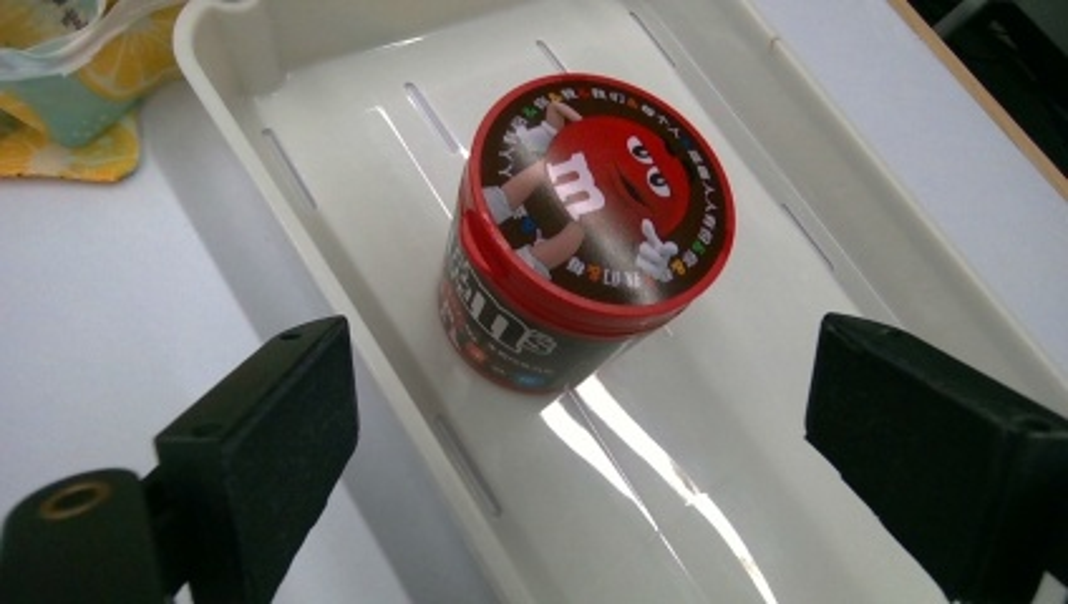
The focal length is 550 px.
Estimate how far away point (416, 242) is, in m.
0.19
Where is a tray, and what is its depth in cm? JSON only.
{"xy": [643, 489], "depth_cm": 18.1}
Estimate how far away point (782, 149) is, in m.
0.24
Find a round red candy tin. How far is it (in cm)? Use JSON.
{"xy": [590, 240], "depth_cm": 11.6}
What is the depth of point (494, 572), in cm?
12.5
